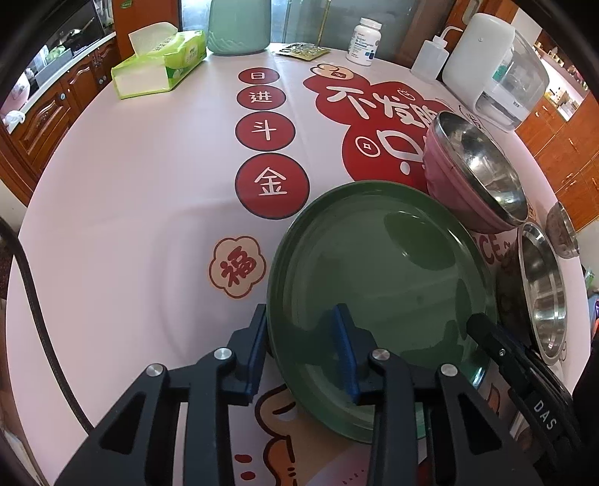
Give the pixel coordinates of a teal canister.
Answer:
(239, 26)

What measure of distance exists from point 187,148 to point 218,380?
0.184 metres

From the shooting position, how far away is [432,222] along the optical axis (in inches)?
6.16

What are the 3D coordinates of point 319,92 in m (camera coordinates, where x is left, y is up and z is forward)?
(-0.026, 0.199, 0.233)

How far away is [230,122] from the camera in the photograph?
7.44 inches

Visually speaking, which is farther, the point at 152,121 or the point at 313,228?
the point at 152,121

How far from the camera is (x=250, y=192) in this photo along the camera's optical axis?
0.159 metres

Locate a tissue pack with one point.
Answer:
(157, 59)

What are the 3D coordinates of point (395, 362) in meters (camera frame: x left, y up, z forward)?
(-0.035, -0.039, 0.071)

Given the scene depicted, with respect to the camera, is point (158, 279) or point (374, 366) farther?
point (158, 279)

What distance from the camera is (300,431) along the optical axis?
104 mm

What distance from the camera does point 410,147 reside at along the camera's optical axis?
8.44 inches

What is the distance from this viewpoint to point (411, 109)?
0.261 metres

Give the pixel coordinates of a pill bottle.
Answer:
[365, 41]

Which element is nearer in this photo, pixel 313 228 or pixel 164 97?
pixel 313 228

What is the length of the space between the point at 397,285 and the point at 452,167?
93 millimetres

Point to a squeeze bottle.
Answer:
[431, 59]

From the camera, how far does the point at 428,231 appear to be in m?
0.155

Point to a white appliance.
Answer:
(494, 67)

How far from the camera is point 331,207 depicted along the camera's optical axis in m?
0.141

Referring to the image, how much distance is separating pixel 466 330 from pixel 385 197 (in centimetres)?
11.9

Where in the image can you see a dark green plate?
(374,269)

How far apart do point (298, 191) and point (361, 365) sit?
12.8 cm
